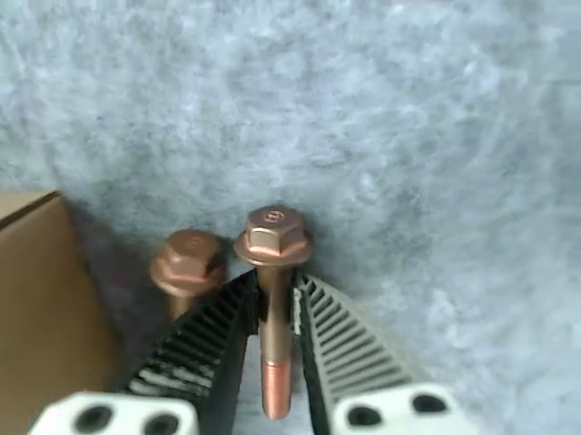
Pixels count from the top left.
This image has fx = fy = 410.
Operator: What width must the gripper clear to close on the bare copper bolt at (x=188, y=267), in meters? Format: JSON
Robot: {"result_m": 0.019}
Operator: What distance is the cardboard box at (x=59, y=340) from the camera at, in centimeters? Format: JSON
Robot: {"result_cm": 10.4}
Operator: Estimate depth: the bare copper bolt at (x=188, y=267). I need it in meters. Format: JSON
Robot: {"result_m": 0.105}
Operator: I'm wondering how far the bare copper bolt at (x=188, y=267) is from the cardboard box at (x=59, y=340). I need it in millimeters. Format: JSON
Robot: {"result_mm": 37}
